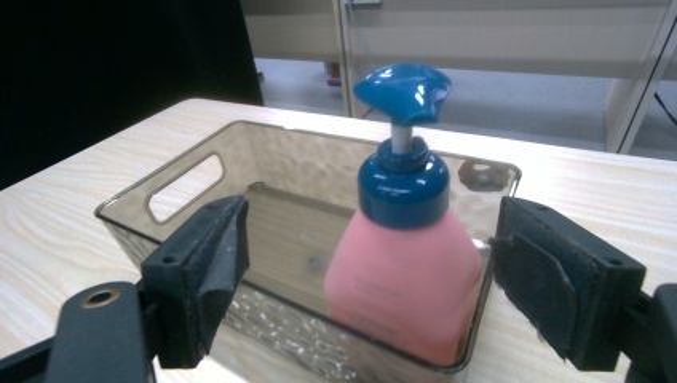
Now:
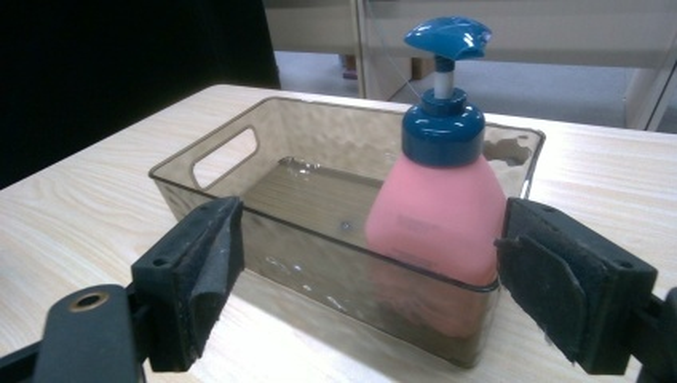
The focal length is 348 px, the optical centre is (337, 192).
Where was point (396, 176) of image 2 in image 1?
[354, 234]
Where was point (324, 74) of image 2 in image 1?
[309, 80]
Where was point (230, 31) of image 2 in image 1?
[211, 39]
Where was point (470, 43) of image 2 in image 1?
[421, 102]
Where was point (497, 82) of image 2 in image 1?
[480, 89]
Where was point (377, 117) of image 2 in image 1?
[348, 145]
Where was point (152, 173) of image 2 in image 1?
[99, 212]
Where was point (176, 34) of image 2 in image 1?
[154, 42]
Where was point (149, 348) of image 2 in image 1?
on the gripper
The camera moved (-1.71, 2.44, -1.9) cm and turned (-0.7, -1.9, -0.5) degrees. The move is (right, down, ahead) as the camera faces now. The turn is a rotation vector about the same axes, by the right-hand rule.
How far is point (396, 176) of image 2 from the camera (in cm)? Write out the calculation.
In image 1: (354, 234)
Lens distortion: small
Without the rotation = (354, 234) rotated by (0.7, 1.9, 0.5) degrees = (365, 230)
Shift in y = 230 - 176 = 54 px
Pixels from centre = 230 - 192 = 38 px
Depth = (focal length * move down - pixels from centre * move ahead) / shift = (348 * 2.44 - 38 * (-1.9)) / 54 = (849.12 - (-72.2)) / 54 = 921.32 / 54 = 17.1 cm
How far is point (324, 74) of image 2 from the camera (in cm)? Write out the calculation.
In image 1: (309, 80)
Lens distortion: small
Without the rotation = (309, 80) rotated by (0.7, 1.9, 0.5) degrees = (321, 75)
Shift in x = 321 - 324 = -3 px, too small to triangulate
Estimated depth: about 264.3 cm
